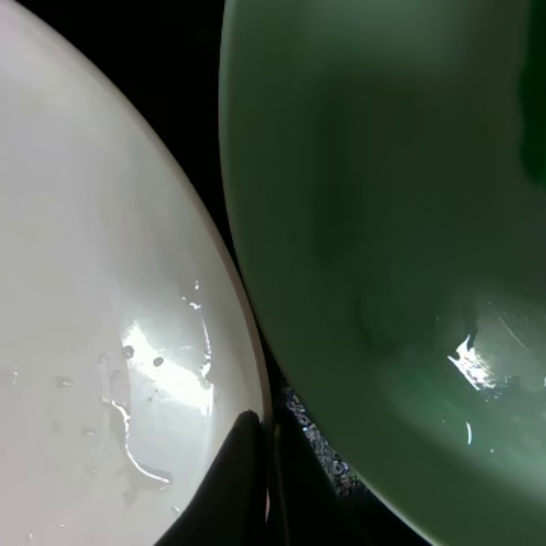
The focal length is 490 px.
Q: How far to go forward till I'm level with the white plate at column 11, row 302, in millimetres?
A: 31
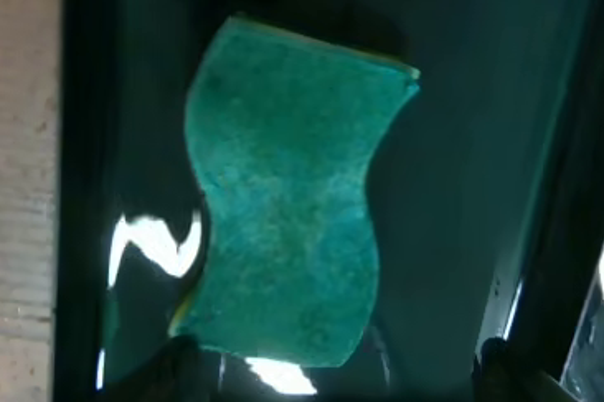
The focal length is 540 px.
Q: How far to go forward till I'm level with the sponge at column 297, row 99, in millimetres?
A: 90
